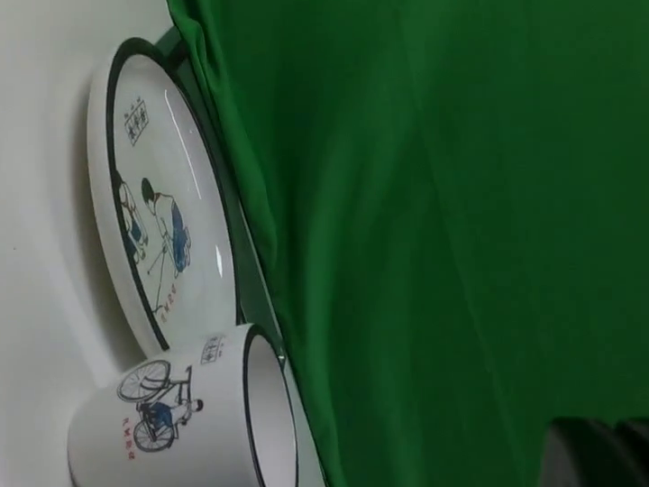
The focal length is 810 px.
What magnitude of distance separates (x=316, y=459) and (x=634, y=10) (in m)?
0.457

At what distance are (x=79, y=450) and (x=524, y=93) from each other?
44.9 cm

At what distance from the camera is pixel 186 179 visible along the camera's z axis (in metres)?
0.509

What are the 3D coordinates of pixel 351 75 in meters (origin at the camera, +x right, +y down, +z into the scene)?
(0.020, -0.128, 0.625)

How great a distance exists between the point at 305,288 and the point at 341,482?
0.723ft

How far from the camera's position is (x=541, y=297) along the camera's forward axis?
0.681 m

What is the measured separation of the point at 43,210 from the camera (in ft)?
1.151

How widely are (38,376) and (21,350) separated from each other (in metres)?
0.015

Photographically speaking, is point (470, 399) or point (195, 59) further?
point (470, 399)

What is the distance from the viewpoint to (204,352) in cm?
29.6

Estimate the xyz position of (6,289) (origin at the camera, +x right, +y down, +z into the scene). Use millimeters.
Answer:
(-121, 18, 306)

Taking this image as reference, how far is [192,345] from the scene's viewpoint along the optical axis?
0.303 metres

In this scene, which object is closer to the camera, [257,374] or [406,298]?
[257,374]

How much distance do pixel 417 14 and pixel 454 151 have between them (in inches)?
4.32

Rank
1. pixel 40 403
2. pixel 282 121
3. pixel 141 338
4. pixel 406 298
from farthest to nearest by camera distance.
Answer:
pixel 406 298 > pixel 282 121 > pixel 141 338 > pixel 40 403

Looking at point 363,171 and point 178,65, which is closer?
point 178,65

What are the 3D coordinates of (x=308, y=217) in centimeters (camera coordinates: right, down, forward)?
(-1.3, -2.1, 67.5)

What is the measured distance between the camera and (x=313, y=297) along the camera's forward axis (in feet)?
2.317

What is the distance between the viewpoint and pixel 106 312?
1.283ft

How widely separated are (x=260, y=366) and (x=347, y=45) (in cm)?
34.6

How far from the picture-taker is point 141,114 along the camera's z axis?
46.9 cm

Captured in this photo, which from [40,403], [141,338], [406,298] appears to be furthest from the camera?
[406,298]

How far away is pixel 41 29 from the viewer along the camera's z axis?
15.39 inches
